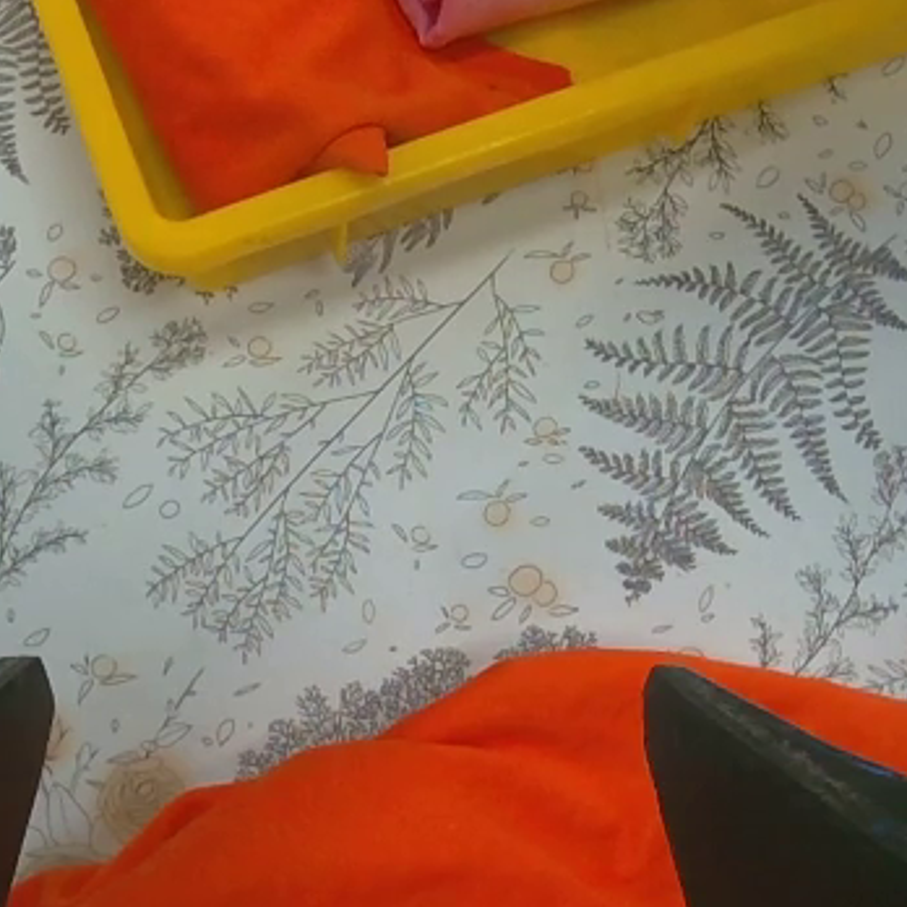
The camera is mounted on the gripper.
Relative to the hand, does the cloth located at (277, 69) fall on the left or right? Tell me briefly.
Left, that's it.
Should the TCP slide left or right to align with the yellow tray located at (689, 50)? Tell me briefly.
My answer: right.
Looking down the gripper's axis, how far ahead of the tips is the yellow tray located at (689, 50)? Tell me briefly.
0.224 metres ahead.
